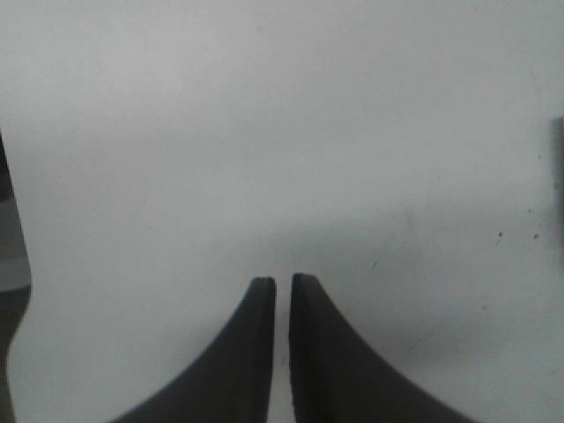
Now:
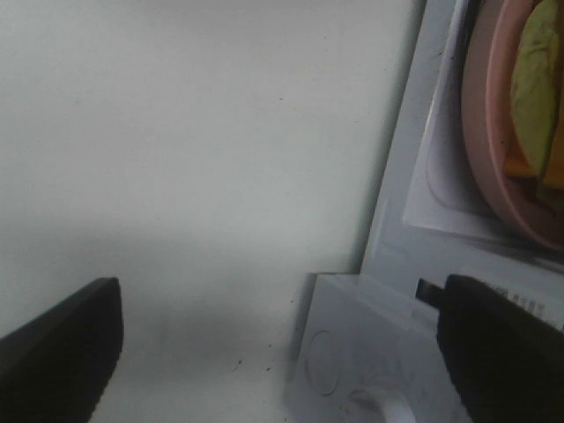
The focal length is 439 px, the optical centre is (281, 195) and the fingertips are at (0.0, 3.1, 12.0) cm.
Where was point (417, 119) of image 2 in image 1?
out of view
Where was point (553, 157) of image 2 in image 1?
out of view
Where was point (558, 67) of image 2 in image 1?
out of view
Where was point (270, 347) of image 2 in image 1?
[531, 212]
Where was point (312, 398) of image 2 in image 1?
out of view
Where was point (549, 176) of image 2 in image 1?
out of view
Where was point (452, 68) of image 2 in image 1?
out of view
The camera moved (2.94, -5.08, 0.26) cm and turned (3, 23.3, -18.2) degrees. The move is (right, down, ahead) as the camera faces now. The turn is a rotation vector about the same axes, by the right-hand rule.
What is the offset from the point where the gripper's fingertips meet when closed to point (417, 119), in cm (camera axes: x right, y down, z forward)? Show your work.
Match in image 1: out of view, so can't triangulate
Depth by eye ≈ 26.4 cm
Right of the camera = (x - centre x) · depth / focal length = (417 - 281) · 26.4 / 439 = 8.2 cm
Down from the camera = (y - centre y) · depth / focal length = (119 - 195) · 26.4 / 439 = -4.6 cm
From the fingertips = (right, down, depth) - fingertips = (8.2, -4.6, 26.4) - (0.0, 3.1, 12.0) = (8.2, -7.7, 14.4) cm
Would the fingertips close on that exact spot? no
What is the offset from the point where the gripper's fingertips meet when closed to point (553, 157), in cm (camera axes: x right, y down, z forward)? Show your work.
Match in image 1: out of view, so can't triangulate
Depth by eye ≈ 26.6 cm
Right of the camera ≈ 16.2 cm
Down from the camera ≈ -2.3 cm
From the fingertips = (right, down, depth) - fingertips = (16.2, -2.3, 26.6) - (0.0, 3.1, 12.0) = (16.2, -5.4, 14.6) cm
Would the fingertips close on that exact spot? no
